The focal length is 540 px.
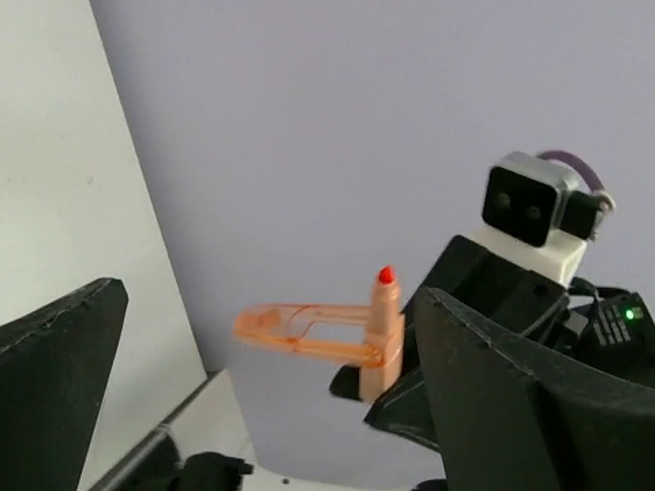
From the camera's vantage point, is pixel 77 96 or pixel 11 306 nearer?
pixel 11 306

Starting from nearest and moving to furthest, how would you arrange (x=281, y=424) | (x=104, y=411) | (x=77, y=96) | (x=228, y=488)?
(x=228, y=488) → (x=104, y=411) → (x=77, y=96) → (x=281, y=424)

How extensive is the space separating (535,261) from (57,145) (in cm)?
56.9

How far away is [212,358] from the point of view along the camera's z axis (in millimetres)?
878

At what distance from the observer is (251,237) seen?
82.0 centimetres

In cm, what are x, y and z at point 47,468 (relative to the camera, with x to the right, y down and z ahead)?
(-5.5, 4.4, 10.2)

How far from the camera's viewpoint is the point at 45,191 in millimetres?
595

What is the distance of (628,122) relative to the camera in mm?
677

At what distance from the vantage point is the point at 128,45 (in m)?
0.806

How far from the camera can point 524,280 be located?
0.958 feet

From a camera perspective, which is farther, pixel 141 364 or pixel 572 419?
pixel 141 364

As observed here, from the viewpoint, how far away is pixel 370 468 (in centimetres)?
85.4

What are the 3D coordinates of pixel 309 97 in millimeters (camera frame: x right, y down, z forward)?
(-27, -211, 760)

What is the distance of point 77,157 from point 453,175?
0.495m

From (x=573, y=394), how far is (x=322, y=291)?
2.425 feet

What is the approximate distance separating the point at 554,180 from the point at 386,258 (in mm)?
492

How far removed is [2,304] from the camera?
50.7 centimetres

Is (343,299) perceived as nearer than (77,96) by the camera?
No

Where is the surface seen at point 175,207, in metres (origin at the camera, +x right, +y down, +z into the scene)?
(-0.243, -0.060, 0.839)

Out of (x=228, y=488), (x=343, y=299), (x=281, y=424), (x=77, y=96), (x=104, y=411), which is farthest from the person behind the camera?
(x=281, y=424)

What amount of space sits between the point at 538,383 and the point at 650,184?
0.712 meters

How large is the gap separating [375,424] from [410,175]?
560 millimetres

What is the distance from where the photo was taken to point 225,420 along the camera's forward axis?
84.3cm
